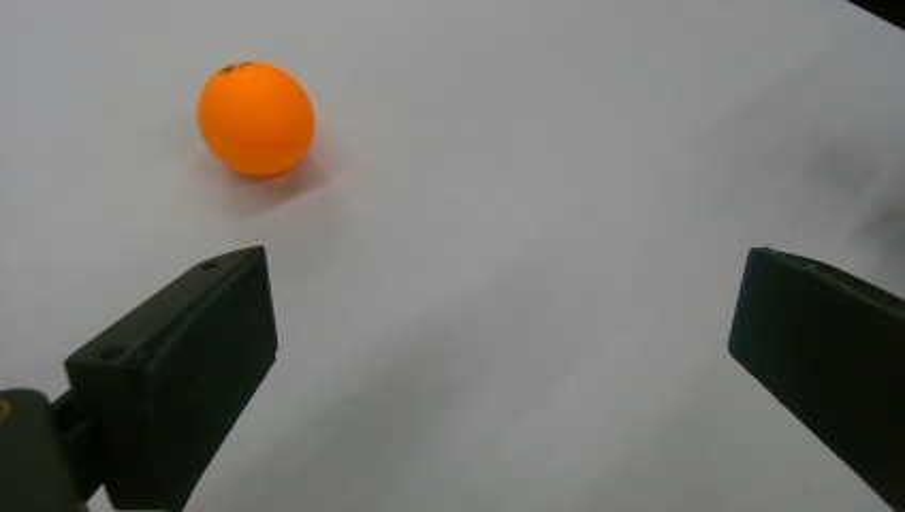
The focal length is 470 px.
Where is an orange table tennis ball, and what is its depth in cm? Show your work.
Pixel: (255, 112)
Edge pixels: (217, 157), (293, 82)
Size in pixels = √((293 - 217)² + (157 - 82)²) = 107 px
Physical size ≈ 3.7 cm
Depth = focal length × physical size / size in pixels = 470 × 3.7 / 107 = 16.3 cm
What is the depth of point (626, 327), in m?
0.17
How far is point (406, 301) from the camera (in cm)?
16.4
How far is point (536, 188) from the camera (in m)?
0.20
